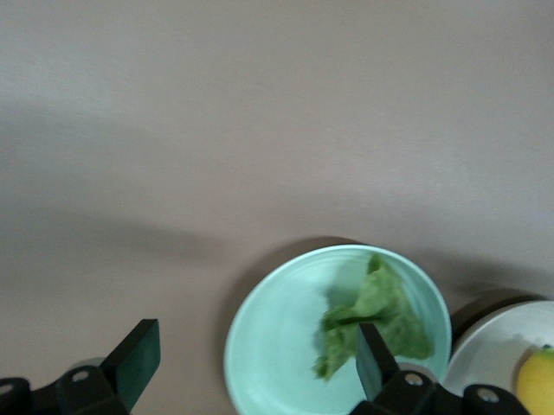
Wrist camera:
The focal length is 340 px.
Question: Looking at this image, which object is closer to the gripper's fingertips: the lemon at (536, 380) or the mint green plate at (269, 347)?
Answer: The mint green plate

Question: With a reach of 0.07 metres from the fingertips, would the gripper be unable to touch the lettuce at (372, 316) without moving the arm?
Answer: Yep

